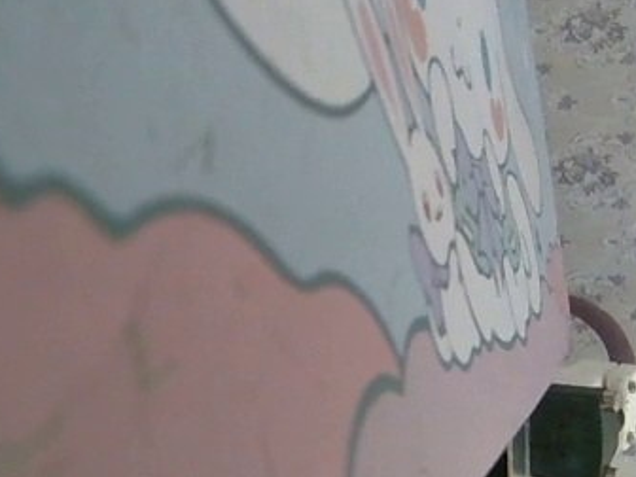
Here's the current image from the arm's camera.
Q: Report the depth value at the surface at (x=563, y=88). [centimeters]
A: 64.7cm
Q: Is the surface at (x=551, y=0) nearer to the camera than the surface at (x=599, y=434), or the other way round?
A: the surface at (x=599, y=434)
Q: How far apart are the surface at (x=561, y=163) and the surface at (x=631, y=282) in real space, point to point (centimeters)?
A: 11.4cm
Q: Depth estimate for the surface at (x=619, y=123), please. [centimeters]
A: 63.5cm
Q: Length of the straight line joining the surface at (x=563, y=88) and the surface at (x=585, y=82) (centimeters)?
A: 1.8cm
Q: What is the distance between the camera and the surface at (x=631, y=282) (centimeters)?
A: 63.7cm
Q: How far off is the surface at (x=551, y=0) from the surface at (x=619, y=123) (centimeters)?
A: 11.6cm
